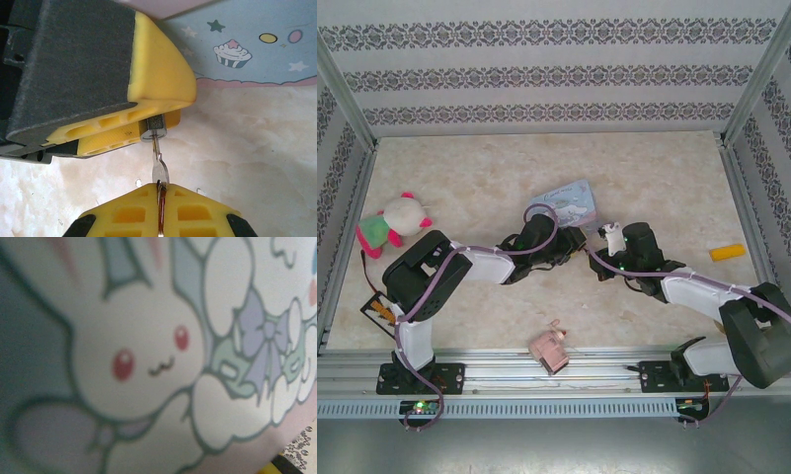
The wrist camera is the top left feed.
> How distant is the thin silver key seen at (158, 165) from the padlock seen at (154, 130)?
roughly 18 millimeters
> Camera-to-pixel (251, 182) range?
roughly 133 millimeters
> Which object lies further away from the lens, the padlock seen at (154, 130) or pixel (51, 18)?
the padlock seen at (154, 130)
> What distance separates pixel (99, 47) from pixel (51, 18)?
roughly 18 millimeters
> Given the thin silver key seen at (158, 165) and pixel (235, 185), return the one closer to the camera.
the thin silver key seen at (158, 165)
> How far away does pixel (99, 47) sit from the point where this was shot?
roughly 76 millimeters
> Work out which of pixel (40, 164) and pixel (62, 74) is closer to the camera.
pixel (62, 74)
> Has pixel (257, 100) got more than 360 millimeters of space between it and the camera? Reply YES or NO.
NO
